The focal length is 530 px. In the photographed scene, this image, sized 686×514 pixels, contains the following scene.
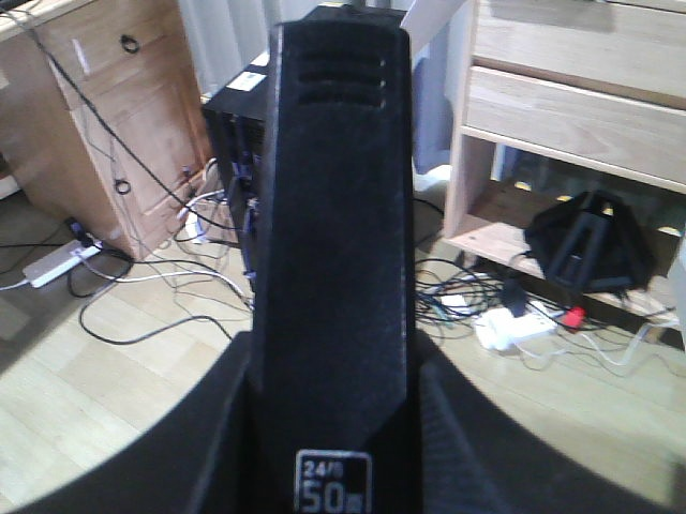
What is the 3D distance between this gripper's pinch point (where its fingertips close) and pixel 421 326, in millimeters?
1239

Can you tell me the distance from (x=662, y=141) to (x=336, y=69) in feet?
3.50

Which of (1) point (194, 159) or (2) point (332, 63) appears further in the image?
(1) point (194, 159)

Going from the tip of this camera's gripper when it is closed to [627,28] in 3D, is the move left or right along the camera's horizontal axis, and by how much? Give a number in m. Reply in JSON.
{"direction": "right", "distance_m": 0.498}

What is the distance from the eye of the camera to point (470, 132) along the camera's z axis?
1181mm

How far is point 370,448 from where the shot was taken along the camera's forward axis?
7.3 cm

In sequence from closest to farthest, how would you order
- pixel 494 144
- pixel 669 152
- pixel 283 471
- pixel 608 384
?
pixel 283 471, pixel 669 152, pixel 608 384, pixel 494 144

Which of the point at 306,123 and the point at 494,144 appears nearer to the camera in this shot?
the point at 306,123

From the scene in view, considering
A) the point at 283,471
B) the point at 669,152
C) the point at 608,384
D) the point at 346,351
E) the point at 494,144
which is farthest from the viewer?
the point at 494,144

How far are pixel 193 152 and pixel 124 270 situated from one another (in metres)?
0.43

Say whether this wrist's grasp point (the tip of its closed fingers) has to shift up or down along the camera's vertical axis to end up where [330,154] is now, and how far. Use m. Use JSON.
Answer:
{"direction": "up", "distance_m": 0.046}

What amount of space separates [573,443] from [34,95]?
1383 millimetres

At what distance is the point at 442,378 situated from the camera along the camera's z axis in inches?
3.61

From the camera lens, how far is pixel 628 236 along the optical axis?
117.9 centimetres

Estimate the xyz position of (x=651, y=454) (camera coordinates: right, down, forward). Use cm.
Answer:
(62.8, 43.2, 105.1)

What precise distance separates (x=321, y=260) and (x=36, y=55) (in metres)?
1.21

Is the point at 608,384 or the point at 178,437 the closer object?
the point at 178,437

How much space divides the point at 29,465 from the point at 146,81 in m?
0.90

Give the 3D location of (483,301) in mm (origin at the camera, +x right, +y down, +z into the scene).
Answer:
(384, 168, 1337)

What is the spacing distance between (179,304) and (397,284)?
4.998ft

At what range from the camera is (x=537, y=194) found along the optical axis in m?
1.48

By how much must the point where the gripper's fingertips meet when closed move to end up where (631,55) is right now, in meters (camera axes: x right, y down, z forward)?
(0.517, -0.340, 0.800)

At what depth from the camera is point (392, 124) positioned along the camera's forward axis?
11.1cm

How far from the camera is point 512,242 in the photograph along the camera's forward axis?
135.1cm

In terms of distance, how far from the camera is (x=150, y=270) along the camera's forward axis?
1.66 m

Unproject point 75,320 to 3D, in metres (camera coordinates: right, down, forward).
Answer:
(-0.731, 0.246, 1.532)

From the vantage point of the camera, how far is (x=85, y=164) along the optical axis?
1312 mm
